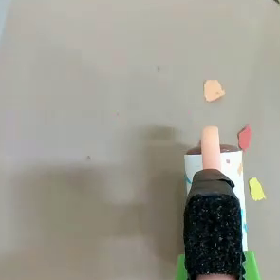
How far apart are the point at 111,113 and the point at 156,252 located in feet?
0.373

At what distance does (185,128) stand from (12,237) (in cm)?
16.4

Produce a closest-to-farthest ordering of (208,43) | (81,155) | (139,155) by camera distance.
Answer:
(81,155) → (139,155) → (208,43)

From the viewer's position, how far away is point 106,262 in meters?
0.239

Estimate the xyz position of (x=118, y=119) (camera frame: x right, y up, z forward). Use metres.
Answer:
(-0.017, 0.016, 0.259)

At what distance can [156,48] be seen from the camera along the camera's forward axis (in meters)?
0.286

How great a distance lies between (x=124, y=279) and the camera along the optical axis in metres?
0.244

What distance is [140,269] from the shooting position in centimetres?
25.3

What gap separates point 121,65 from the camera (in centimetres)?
26.6

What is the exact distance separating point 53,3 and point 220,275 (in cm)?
22.1

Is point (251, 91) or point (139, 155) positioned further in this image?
point (251, 91)

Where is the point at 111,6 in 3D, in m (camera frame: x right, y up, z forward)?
(-0.026, 0.108, 0.265)

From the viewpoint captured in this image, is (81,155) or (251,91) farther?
(251,91)

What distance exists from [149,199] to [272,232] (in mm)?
164

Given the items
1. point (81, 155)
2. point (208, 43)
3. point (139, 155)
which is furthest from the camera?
point (208, 43)

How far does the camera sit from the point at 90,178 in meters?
0.242

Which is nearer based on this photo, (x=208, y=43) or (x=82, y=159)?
(x=82, y=159)

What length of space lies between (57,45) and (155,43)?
0.086 m

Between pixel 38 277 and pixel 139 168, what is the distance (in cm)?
11.0

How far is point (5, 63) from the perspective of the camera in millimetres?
218

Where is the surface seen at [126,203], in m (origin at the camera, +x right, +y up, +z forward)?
(-0.011, -0.047, 0.254)

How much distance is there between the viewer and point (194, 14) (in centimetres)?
31.2

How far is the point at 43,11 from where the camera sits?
23.6cm
